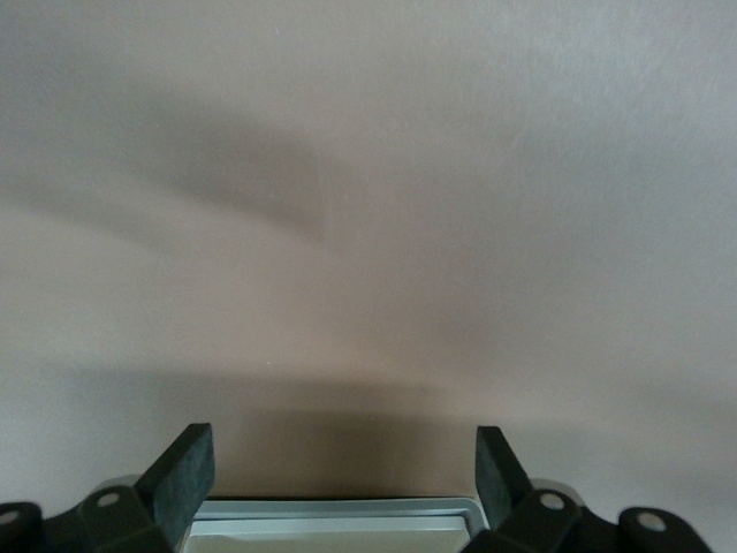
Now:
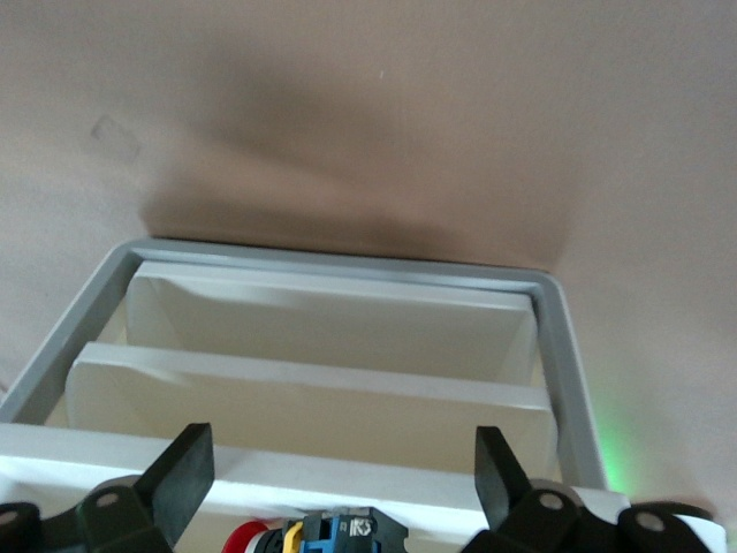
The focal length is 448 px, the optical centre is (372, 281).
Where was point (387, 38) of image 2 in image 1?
[375, 407]
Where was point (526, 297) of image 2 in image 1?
[461, 518]
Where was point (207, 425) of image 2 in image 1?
on the gripper
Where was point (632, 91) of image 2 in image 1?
[503, 422]
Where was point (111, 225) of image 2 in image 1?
hidden
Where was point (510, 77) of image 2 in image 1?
[441, 419]
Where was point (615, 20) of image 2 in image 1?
[490, 399]
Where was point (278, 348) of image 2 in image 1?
out of view
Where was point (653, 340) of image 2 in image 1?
hidden
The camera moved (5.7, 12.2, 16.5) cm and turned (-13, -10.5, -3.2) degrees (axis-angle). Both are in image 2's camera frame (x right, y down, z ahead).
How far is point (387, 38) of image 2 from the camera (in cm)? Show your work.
Same point in image 1: (375, 407)
Lens distortion: small
Without the rotation = (375, 407) rotated by (13, 10.5, 3.2) degrees = (453, 305)
Disparity in y = 305 - 38 = 267 px
Pixels from centre = 305 - 281 = 24 px
Depth = (focal length * move down - pixels from centre * move ahead) / disparity = (448 * 12.2 - 24 * 16.5) / 267 = (5465.6 - 396) / 267 = 5069.6 / 267 = 19.0 cm
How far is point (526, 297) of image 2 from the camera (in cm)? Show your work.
Same point in image 1: (461, 518)
Lens distortion: small
Without the rotation = (461, 518) rotated by (13, 10.5, 3.2) degrees = (528, 415)
Disparity in y = 415 - 297 = 118 px
Pixels from centre = 415 - 281 = 134 px
Depth = (focal length * move down - pixels from centre * move ahead) / disparity = (448 * 12.2 - 134 * 16.5) / 118 = (5465.6 - 2211) / 118 = 3254.6 / 118 = 27.6 cm
